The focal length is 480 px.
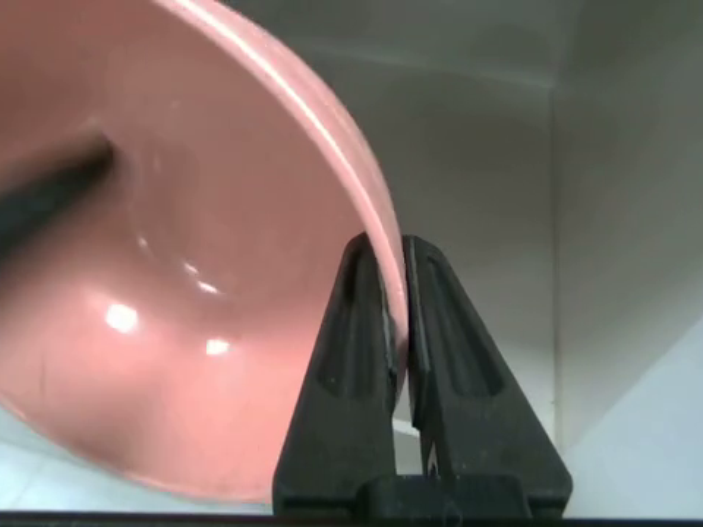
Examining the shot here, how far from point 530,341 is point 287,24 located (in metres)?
0.533

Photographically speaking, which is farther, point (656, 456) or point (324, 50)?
point (324, 50)

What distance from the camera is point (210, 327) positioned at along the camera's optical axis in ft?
0.558

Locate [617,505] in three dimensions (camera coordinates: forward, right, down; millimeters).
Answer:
(226, 128, 117)

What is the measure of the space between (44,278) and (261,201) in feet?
0.254

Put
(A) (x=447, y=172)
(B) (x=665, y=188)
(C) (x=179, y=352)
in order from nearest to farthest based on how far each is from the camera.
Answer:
(C) (x=179, y=352) < (B) (x=665, y=188) < (A) (x=447, y=172)

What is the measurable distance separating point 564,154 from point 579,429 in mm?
337

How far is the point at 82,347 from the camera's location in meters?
0.160

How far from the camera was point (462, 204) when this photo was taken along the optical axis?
20.27 inches

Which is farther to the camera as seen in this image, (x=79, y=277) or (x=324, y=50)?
(x=324, y=50)

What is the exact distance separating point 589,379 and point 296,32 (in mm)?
586

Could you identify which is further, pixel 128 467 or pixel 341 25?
pixel 341 25

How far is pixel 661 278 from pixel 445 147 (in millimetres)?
400

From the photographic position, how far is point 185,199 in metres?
0.159

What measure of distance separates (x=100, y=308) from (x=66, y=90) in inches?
2.81

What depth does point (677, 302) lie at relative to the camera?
200mm

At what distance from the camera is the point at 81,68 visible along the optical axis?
0.133 metres

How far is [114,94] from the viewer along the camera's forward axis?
140mm

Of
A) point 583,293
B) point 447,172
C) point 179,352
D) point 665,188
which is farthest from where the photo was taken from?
point 447,172

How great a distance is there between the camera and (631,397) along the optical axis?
229 mm

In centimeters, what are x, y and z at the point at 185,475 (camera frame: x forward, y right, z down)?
(14.8, -5.2, 6.6)

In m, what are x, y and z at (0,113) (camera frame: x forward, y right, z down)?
(0.136, -0.101, -0.043)

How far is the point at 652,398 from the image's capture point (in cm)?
20.8
